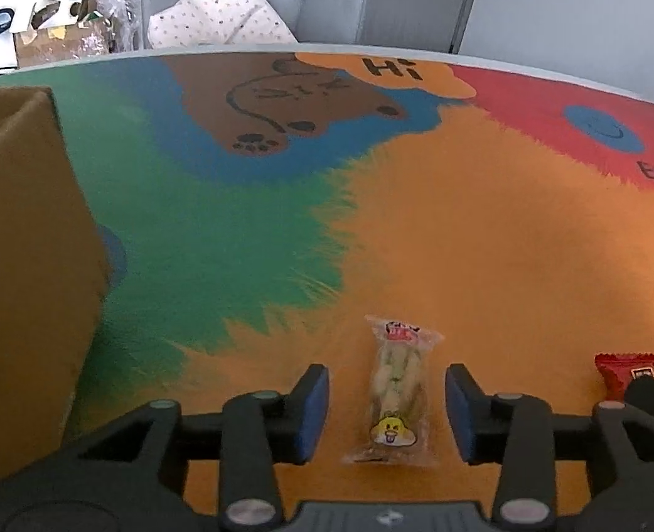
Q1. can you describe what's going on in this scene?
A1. a black gripper is open over a colorful surface with orange, green, blue and red areas and a brown cartoon animal drawn on it. a clear packet with pale contents sits between the jaws, and part of a red packet shows at the right. there's a brown box-like object on the left and some clutter in the background.

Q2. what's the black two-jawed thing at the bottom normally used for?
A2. gripping and picking things up

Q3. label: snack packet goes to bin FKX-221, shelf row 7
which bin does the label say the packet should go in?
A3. FKX-221

Q4. Tell me the distance between the orange felt mat at (518, 252) and the spot at pixel (535, 58). (Unit: centimetres) Round it. Number only.
A4. 142

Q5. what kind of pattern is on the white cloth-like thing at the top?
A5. small dark specks or dots

